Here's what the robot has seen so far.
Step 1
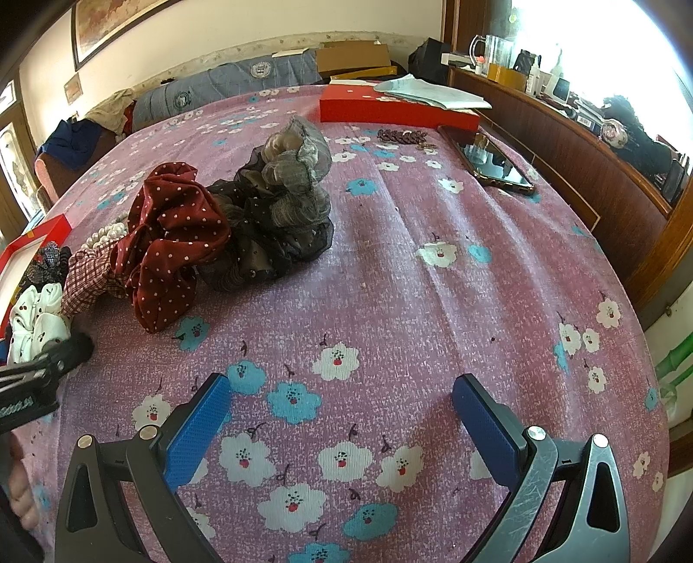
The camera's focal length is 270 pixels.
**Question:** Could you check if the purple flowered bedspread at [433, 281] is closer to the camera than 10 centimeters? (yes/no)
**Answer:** no

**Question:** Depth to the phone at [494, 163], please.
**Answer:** approx. 23.5 centimeters

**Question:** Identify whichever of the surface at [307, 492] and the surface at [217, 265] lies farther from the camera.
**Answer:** the surface at [217, 265]

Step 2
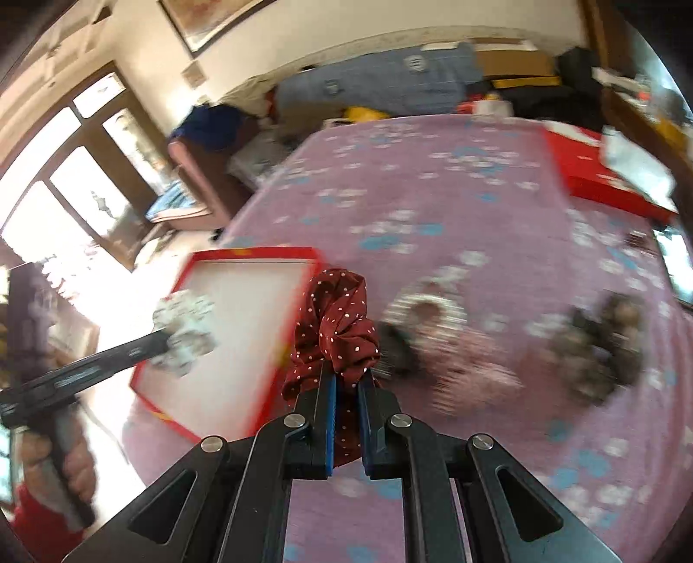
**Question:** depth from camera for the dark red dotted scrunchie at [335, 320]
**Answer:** approx. 12.5 centimeters

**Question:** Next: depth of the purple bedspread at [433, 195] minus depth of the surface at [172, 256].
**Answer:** approx. -194.1 centimeters

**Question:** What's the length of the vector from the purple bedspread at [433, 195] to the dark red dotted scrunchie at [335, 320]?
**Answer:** approx. 30.6 centimeters

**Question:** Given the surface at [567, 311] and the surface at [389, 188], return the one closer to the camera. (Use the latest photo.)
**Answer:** the surface at [567, 311]

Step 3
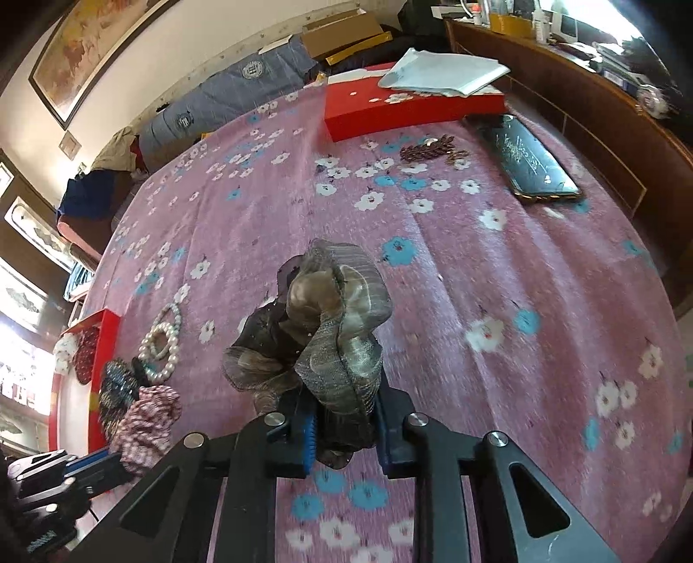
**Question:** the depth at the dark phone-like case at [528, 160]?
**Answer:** approx. 18.5 centimeters

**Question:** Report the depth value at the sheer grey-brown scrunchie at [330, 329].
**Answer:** approx. 9.1 centimeters

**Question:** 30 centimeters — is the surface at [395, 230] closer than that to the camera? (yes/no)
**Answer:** yes

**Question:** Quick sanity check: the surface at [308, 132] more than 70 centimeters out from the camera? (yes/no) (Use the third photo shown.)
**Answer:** no

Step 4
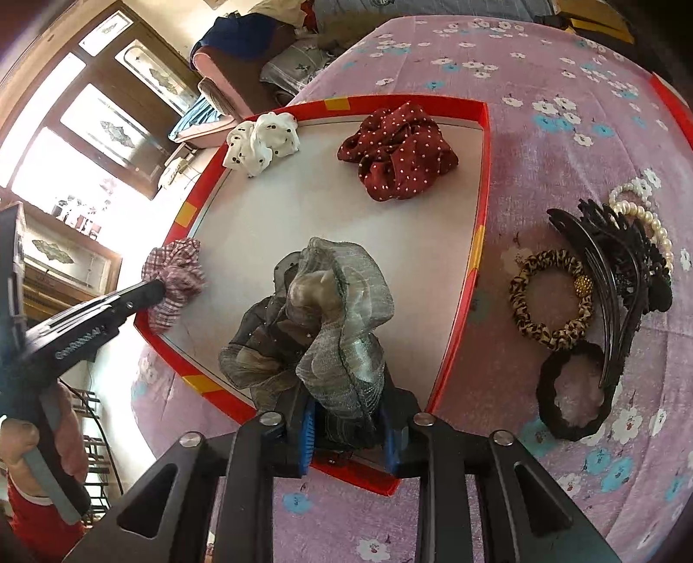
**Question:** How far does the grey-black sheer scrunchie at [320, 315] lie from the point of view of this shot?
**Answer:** approx. 9.9 centimeters

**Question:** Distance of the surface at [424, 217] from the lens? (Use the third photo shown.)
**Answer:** approx. 20.0 centimeters

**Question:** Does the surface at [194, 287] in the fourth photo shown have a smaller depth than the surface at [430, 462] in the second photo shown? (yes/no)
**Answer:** no

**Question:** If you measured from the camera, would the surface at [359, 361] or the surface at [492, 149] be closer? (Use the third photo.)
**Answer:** the surface at [359, 361]

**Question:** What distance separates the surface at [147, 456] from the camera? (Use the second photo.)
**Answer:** approx. 25.3 centimeters

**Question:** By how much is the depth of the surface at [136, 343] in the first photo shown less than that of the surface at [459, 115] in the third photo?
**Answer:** 12.1 centimeters

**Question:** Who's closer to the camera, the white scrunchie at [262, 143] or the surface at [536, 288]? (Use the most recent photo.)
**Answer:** the surface at [536, 288]

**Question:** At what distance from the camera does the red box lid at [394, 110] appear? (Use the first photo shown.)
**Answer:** approx. 29.3 centimeters

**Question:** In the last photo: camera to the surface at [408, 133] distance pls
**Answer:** approx. 14.6 centimeters

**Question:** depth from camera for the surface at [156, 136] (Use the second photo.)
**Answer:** approx. 238.3 centimeters

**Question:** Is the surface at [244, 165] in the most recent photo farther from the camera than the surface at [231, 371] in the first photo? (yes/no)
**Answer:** yes

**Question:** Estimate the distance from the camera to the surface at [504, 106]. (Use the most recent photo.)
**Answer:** approx. 16.4 centimeters

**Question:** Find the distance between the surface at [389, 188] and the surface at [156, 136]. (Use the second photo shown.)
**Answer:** approx. 377.6 centimeters

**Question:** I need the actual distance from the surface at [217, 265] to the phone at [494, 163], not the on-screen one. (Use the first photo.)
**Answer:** approx. 29.3 centimeters

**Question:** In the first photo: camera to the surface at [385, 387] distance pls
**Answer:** approx. 11.2 centimeters

